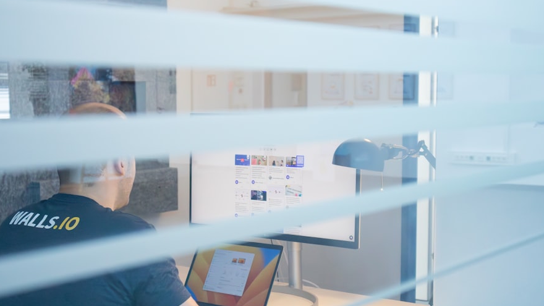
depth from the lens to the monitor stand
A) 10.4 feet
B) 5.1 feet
A

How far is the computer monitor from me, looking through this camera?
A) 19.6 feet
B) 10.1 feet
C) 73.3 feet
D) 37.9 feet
B

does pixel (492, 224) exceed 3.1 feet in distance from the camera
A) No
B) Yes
B

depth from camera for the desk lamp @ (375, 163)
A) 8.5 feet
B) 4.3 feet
A

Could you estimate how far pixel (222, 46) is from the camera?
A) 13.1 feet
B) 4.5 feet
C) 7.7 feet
B

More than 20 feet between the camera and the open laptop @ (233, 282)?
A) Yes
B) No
B

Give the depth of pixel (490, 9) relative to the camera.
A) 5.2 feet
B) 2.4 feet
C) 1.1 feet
A

